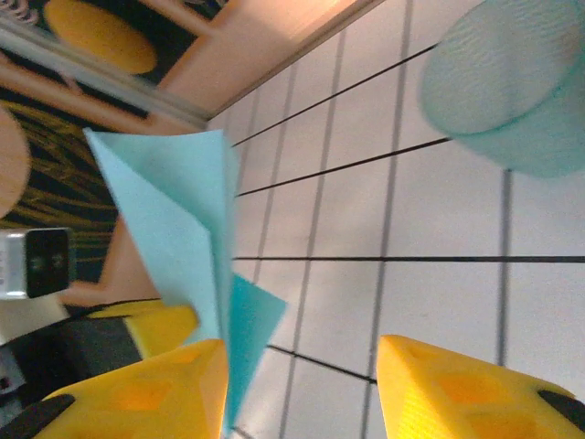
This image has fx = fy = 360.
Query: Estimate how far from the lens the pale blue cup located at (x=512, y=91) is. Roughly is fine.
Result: About 16 centimeters.
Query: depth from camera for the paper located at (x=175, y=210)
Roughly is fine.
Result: About 22 centimeters.
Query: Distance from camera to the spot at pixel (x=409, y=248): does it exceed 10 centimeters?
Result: Yes.
